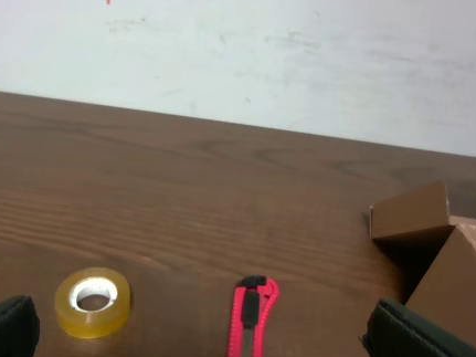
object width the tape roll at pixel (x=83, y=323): 0.05 m
